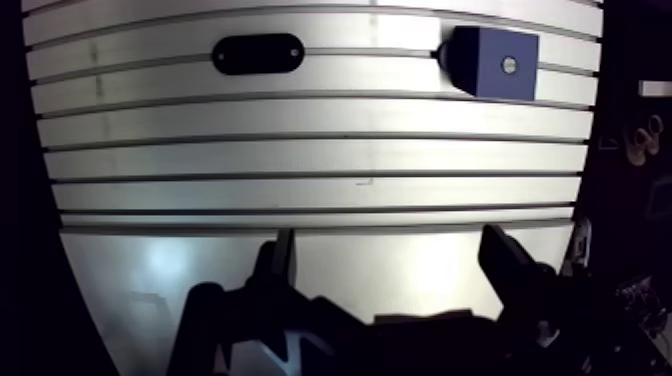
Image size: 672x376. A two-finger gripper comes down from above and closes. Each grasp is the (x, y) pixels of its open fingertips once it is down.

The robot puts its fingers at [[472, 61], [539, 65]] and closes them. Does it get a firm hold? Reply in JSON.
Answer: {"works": false, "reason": "finger_hits_object"}

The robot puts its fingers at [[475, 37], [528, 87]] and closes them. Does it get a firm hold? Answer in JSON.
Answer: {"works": false, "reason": "finger_hits_object"}

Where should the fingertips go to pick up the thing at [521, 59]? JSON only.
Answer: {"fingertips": [[485, 100], [489, 21]]}

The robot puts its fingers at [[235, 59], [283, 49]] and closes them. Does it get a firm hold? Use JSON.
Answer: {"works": false, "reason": "too_narrow"}

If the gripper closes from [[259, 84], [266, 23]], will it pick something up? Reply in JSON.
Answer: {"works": true}

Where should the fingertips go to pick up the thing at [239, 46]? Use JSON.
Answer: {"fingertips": [[258, 25], [259, 82]]}

